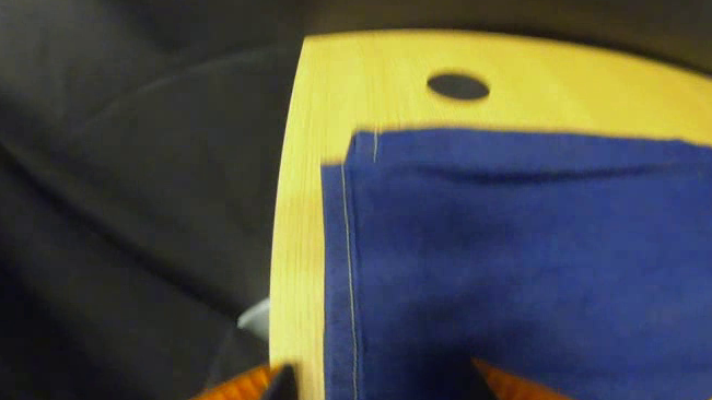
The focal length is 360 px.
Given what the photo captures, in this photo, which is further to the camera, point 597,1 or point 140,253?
point 140,253

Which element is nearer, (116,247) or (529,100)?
(529,100)

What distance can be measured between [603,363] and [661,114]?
0.301 metres

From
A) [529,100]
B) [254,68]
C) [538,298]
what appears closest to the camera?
[538,298]

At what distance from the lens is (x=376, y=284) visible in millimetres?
161

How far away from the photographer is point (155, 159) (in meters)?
0.388

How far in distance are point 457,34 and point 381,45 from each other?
9.1 cm

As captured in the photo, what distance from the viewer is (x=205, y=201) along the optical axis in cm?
45.2

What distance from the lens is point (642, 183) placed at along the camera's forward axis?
0.188 metres

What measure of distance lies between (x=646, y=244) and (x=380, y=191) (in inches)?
6.83

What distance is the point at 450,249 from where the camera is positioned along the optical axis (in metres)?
0.171

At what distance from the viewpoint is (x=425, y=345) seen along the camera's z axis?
0.141 metres

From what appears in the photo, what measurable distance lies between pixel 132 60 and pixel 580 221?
422mm

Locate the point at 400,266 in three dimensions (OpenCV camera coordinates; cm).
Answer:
(2.2, 3.6, 16.6)

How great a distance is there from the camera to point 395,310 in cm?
15.3

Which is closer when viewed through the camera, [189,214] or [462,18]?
[462,18]

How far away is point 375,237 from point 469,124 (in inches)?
4.91

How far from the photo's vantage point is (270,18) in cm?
29.9

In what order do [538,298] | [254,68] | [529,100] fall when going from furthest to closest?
1. [254,68]
2. [529,100]
3. [538,298]

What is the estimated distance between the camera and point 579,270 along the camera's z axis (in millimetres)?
157

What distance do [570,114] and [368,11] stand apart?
221 millimetres

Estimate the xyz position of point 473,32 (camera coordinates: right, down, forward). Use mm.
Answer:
(124, -215, 333)

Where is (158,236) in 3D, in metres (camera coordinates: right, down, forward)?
(-0.292, 0.054, 0.453)
